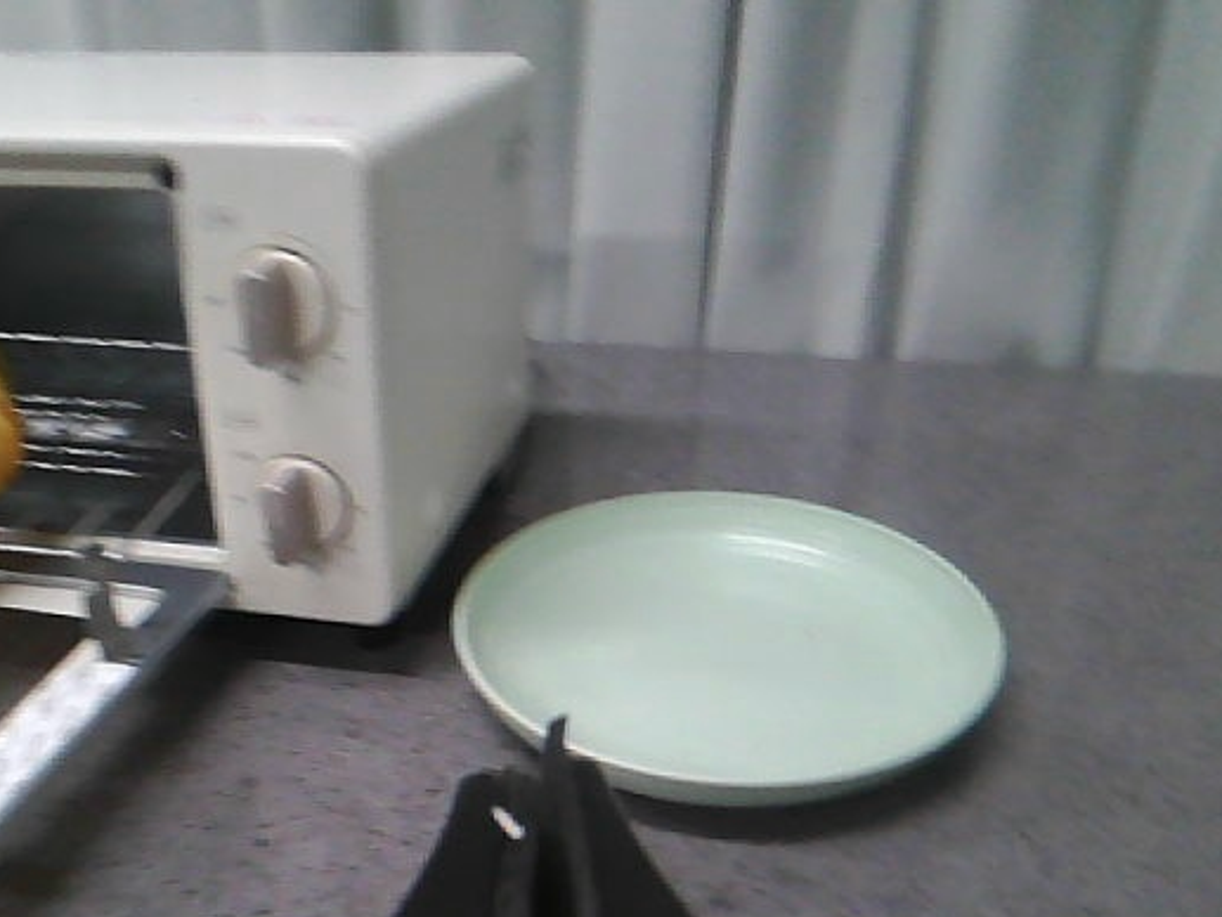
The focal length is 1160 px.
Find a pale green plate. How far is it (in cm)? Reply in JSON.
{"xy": [738, 648], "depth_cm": 45.1}
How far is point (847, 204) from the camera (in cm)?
70.5
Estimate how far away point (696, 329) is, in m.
0.762
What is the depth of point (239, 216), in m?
0.363
